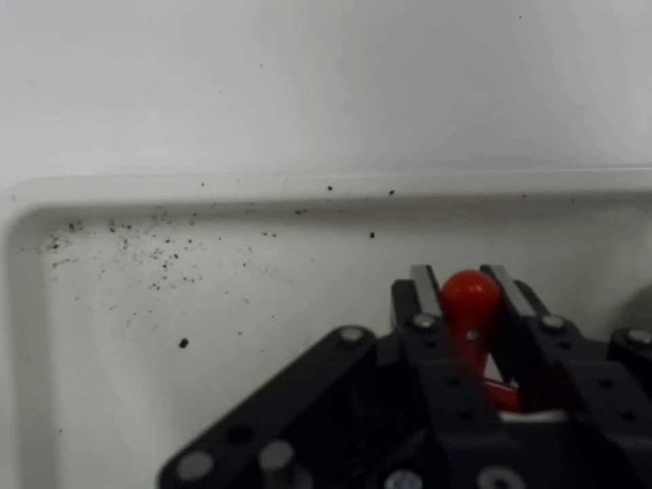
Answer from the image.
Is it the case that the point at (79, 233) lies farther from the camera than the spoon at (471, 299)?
Yep.
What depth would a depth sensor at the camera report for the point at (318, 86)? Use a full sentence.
Looking through the camera, the point at (318, 86) is about 23.2 centimetres away.
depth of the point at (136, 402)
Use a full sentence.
As far as I can tell, the point at (136, 402) is 23.7 centimetres from the camera.
